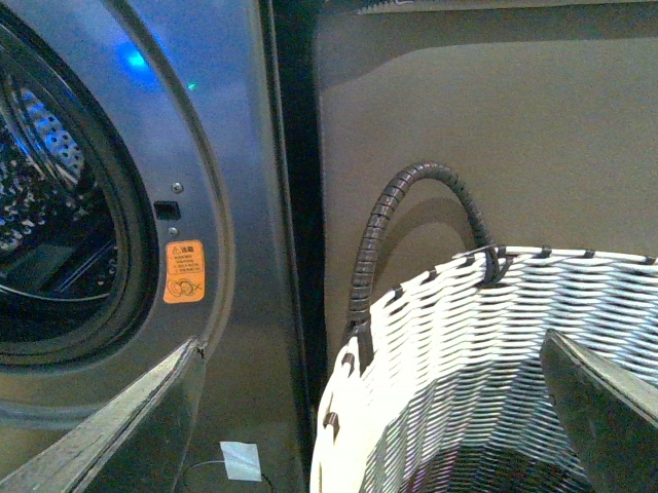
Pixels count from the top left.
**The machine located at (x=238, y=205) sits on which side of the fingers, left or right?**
That's left.

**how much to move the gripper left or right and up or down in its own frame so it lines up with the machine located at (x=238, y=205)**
Move the gripper 7.6cm left and 5.2cm down.

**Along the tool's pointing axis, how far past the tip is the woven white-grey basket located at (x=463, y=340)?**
18.2cm more.

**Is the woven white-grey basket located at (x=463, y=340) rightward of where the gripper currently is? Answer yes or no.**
yes

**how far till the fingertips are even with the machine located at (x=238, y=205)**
20.1cm along the approach axis.

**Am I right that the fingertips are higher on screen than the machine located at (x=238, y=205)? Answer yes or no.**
No.

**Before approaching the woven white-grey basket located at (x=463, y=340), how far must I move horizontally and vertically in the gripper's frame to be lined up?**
Go 10.3cm right and 16.5cm down.

